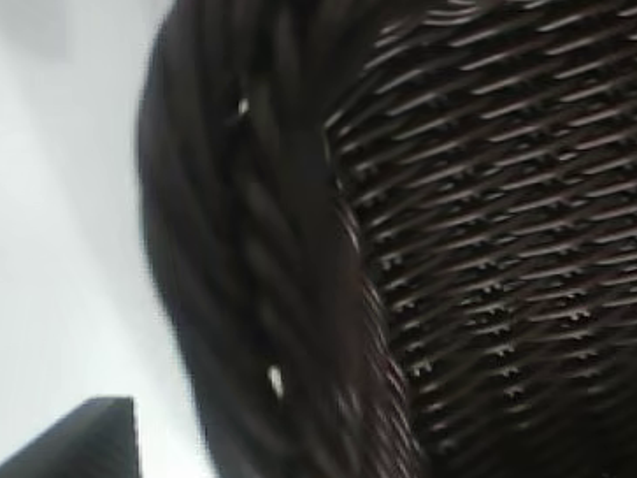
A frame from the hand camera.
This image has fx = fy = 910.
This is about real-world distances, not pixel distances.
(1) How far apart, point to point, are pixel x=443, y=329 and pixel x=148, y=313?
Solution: I get 7.6 cm.
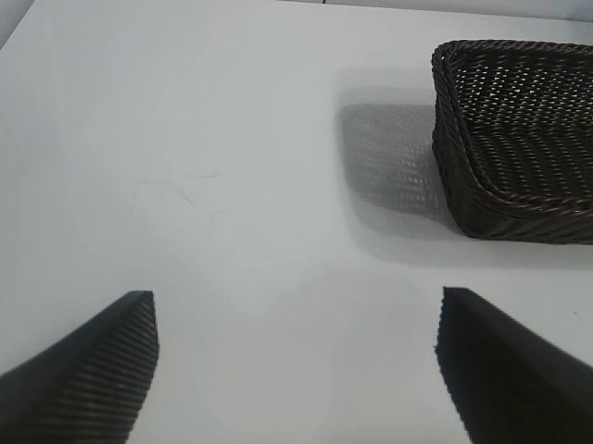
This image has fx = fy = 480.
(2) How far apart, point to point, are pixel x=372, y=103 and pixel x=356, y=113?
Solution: I get 2.7 cm.
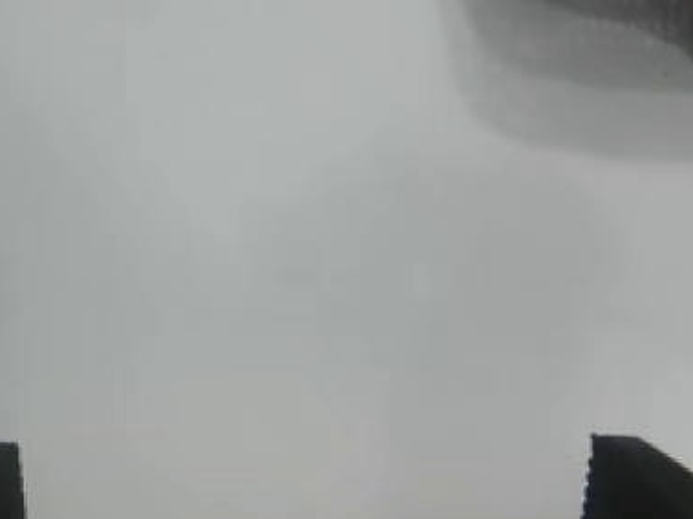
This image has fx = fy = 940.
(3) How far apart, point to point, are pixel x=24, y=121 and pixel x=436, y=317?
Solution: I get 16.1 cm.
